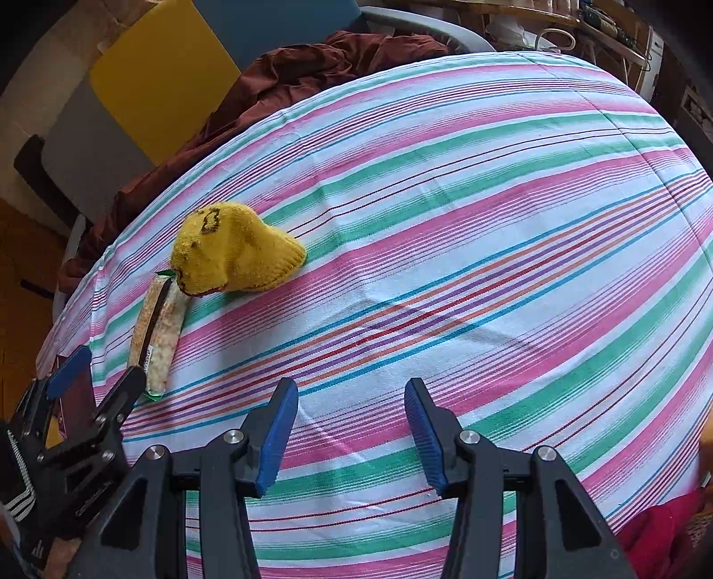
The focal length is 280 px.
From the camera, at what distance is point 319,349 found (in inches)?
6.09

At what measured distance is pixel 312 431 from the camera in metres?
0.141

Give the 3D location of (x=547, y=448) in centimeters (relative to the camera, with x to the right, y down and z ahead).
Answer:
(6.4, 4.5, 6.3)

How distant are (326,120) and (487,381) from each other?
256 mm

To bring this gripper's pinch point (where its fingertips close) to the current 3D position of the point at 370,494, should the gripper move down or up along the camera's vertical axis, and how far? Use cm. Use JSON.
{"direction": "down", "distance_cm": 6.1}

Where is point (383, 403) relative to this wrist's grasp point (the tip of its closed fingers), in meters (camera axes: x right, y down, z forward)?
(0.016, 0.012, 0.006)

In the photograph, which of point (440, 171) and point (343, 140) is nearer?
point (440, 171)

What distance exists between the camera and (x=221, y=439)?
0.073 m

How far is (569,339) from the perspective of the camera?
0.114 m

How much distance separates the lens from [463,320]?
0.136 metres

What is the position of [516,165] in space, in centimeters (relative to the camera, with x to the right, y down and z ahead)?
(12.0, -10.4, 15.1)

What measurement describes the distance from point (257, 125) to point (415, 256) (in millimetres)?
256

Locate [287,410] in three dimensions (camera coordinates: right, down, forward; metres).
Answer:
(-0.025, 0.040, 0.101)

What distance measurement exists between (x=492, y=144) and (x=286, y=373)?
22.2cm

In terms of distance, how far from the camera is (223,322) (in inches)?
7.07

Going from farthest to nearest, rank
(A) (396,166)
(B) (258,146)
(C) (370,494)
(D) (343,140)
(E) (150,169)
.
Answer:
(E) (150,169), (B) (258,146), (D) (343,140), (A) (396,166), (C) (370,494)

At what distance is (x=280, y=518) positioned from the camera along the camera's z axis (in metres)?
0.127

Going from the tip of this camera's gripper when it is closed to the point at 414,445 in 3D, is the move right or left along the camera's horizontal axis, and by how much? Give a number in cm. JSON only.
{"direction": "right", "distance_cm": 3.1}

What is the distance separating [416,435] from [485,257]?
10.4cm

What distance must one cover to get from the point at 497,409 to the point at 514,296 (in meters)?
0.061

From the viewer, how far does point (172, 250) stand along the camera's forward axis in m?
0.128

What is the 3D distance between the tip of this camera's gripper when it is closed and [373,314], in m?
0.042

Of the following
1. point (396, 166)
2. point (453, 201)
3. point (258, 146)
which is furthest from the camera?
point (258, 146)

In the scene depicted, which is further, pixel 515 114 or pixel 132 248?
pixel 132 248

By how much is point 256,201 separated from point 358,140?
0.099m

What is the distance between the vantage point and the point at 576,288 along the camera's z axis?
0.392 ft
